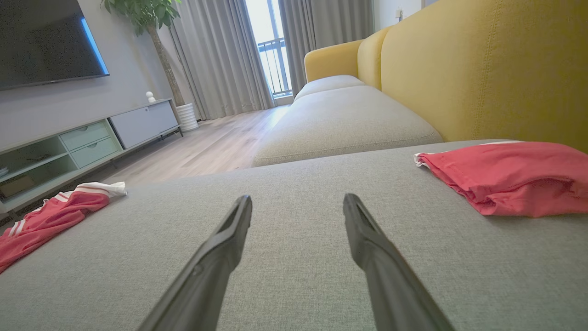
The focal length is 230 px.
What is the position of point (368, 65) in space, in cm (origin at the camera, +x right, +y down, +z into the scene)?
(59.0, -94.2, 178.9)

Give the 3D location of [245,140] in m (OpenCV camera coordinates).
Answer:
(-0.477, -0.420, 2.221)

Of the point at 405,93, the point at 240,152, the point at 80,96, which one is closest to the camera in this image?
the point at 405,93

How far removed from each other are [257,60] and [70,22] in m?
2.189

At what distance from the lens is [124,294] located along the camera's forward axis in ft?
0.776

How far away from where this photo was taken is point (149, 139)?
2.472m

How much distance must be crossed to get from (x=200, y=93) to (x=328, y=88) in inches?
114.93

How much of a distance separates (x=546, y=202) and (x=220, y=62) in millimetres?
4130

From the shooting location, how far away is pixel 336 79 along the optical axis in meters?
2.088

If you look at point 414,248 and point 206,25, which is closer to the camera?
point 414,248

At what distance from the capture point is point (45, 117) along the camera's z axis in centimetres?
182.5

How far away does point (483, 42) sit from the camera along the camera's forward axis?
1.497 feet

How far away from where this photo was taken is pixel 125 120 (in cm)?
218.3

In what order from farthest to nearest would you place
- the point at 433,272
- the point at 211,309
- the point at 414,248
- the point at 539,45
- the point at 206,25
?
1. the point at 206,25
2. the point at 539,45
3. the point at 414,248
4. the point at 433,272
5. the point at 211,309

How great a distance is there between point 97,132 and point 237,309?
247.3 cm

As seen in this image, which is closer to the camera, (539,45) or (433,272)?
(433,272)

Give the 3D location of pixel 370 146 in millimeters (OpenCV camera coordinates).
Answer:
(204, -98, 603)

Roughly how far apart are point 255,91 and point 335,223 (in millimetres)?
3829

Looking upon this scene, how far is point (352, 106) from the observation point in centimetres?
90.8

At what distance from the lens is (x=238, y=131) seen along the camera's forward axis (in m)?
2.623

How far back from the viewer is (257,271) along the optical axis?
0.227m

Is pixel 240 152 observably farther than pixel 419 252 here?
Yes

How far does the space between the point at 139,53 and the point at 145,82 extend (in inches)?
14.33
